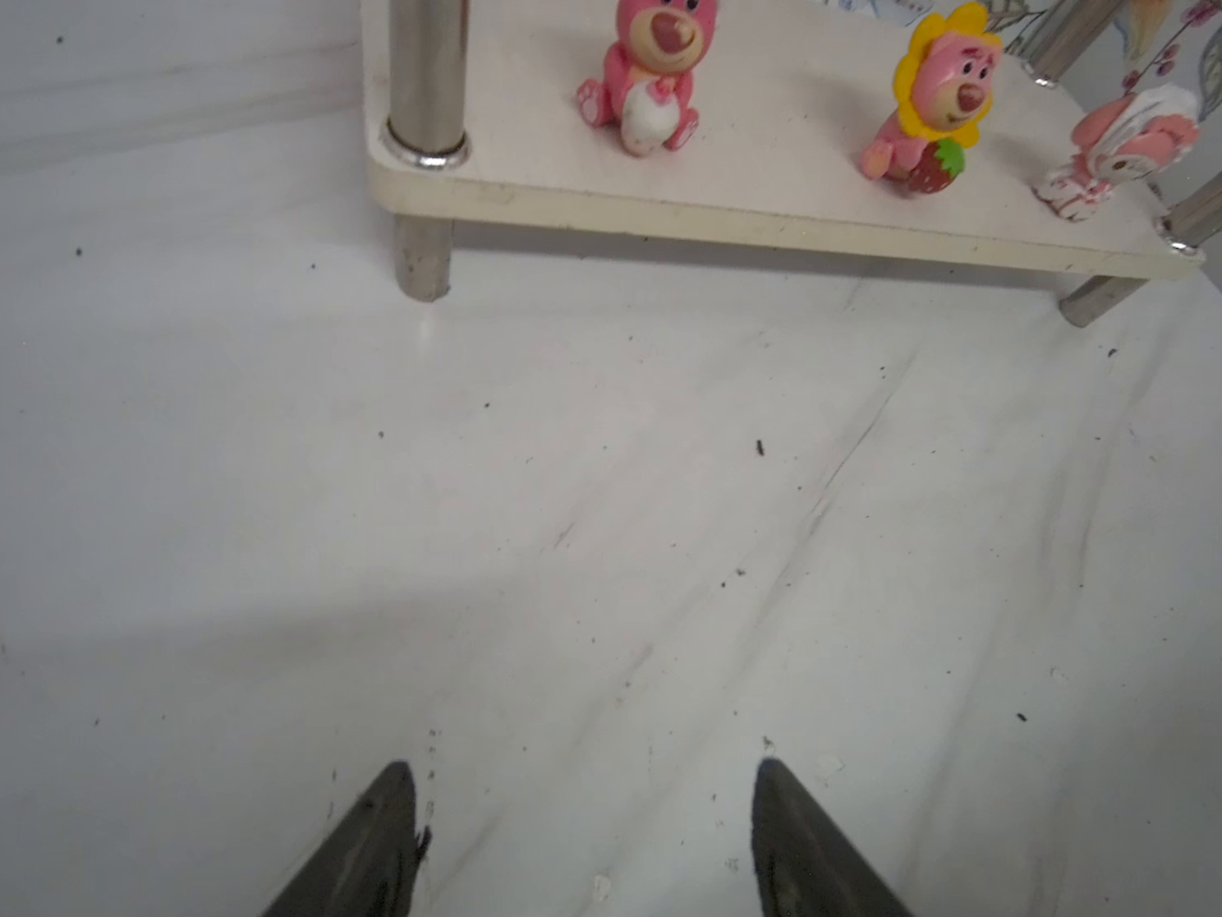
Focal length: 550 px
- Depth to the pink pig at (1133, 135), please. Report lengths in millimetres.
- 276 mm.
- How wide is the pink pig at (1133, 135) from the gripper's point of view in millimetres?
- Somewhere near 41 mm.
